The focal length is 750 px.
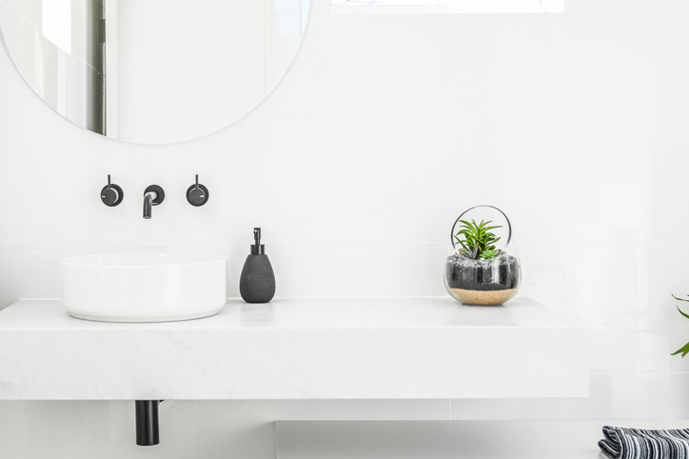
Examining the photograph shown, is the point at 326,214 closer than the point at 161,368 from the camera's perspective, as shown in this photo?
No

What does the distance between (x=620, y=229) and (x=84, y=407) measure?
1523 millimetres

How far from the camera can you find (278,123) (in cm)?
200

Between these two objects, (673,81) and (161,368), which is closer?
(161,368)

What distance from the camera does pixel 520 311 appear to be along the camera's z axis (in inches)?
70.0

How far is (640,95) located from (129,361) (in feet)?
4.84

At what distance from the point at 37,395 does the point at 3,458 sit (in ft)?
1.90

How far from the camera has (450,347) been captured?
5.20 feet

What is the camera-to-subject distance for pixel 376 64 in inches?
79.0

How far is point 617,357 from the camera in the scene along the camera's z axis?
205cm

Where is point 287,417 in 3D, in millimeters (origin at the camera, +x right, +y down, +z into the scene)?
(-153, 507, 2016)

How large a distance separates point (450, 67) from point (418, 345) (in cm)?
81

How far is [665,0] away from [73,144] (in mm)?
1628

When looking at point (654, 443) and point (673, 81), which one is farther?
point (673, 81)

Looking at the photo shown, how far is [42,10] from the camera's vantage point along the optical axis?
195 centimetres

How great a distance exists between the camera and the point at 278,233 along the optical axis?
201 centimetres

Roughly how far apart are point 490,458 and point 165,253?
3.08ft

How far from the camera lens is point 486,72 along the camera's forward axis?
79.4 inches

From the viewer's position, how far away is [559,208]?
2029mm

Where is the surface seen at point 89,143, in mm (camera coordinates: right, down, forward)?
(-678, -229, 1979)

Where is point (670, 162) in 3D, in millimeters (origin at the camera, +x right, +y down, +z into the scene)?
(877, -180, 2041)
